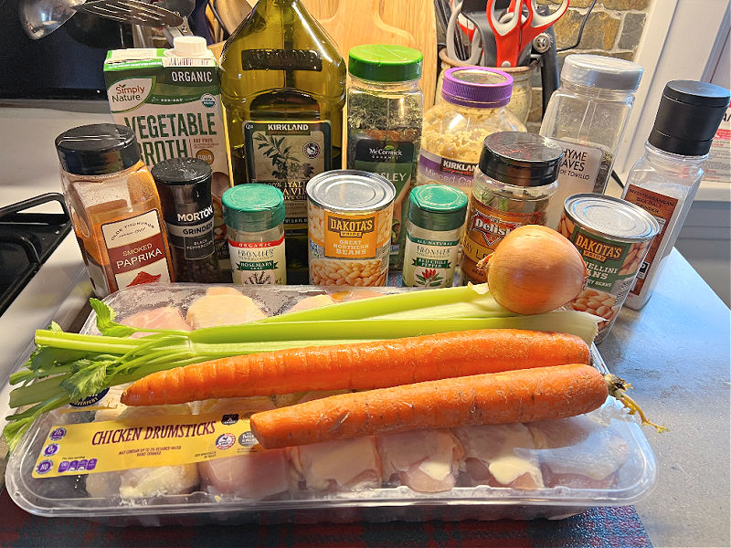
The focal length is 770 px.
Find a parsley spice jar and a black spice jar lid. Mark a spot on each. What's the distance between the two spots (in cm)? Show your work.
Parsley spice jar: at (386, 122), depth: about 65.7 cm
Black spice jar lid: at (521, 158), depth: about 59.7 cm
Offset in the image plane: about 11.0 cm
Depth offset = 65.7 - 59.7 = 6.0 cm
Distance = sqrt(offset in the image plane^2 + depth offset^2) = sqrt(11.0^2 + 6.0^2) = 12.5 cm
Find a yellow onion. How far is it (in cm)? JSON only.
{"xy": [535, 270], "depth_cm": 56.2}
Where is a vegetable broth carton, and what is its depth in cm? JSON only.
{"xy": [174, 113], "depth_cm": 63.8}
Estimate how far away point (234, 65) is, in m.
0.63
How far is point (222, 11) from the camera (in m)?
0.84
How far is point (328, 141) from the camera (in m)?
0.66
